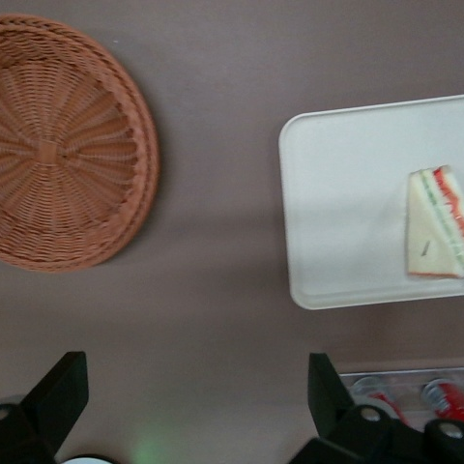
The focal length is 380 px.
Operator: Is the tray near column 347, row 159 sitting left or right of the fingertips?
Robot: Right
Operator: How much higher or lower than the tool line is the basket near column 38, row 159, as seen by the wrist camera, in cm?
Robot: 9.7 centimeters up
Operator: Give the lateral move that would center the gripper on the small triangular white-bread sandwich near column 444, row 246. Measure in cm.
Robot: 26.3 centimeters right
Operator: What's the sideways correction so the jaws line up with the basket near column 38, row 159, in cm?
Robot: 23.0 centimeters left
Operator: In its own camera frame, must the tool tip rise or drop to point straight at the tray near column 347, row 159?
Robot: Up
Operator: Along the approach axis only, how far from the fingertips to the small triangular white-bread sandwich near column 444, row 246, in cm?
Robot: Approx. 27.1 centimeters
